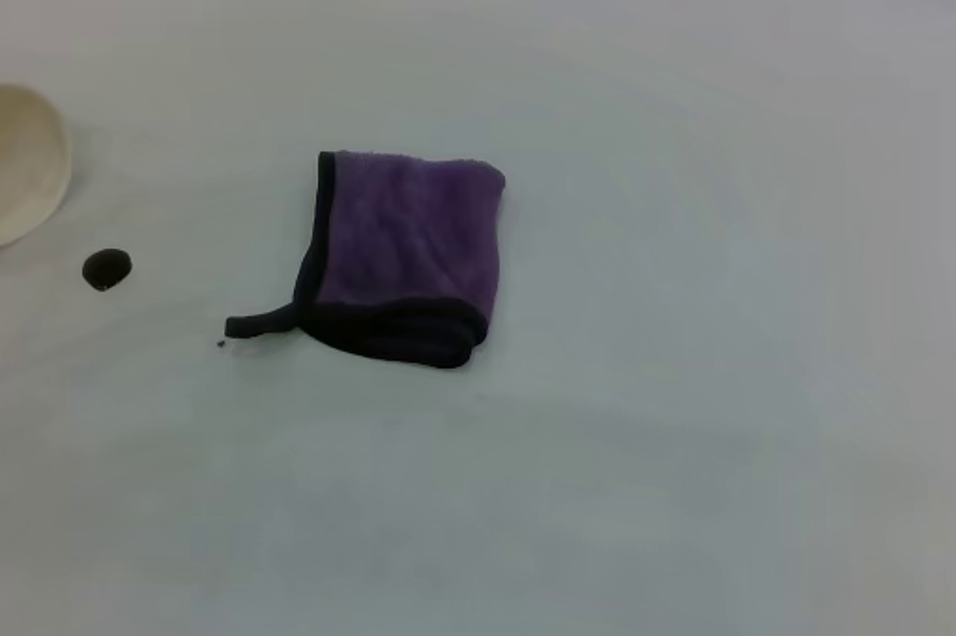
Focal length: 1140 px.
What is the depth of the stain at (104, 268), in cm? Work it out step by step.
Actual size ≈ 2.5 cm
Edges: (89, 284), (122, 251)
Apparent size = √((122 − 89)² + (284 − 251)²) = 47 px
Distance from the camera = focal length × actual size ÷ apparent size = 1140 × 2.5 ÷ 47 = 60.6 cm
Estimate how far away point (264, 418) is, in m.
0.56
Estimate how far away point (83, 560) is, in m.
0.52
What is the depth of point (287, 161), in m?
0.64
